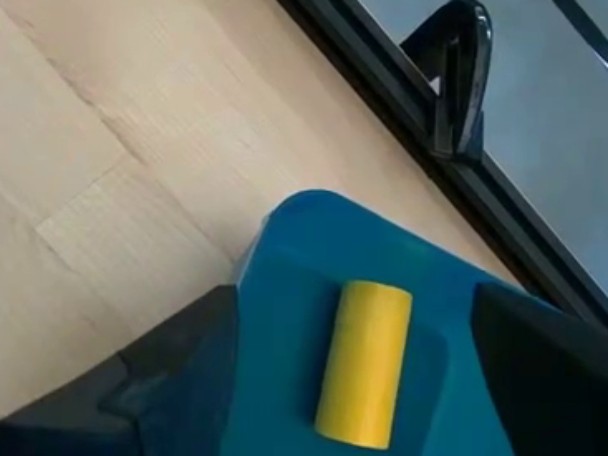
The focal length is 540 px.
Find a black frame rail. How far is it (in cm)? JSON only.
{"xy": [434, 141], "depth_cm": 24.0}
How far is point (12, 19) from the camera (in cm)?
21.4
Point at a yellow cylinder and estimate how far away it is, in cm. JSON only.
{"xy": [361, 360], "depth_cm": 21.6}
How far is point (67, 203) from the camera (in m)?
0.209
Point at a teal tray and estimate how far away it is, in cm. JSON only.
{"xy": [300, 257], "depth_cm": 22.9}
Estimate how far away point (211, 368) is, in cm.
8.6
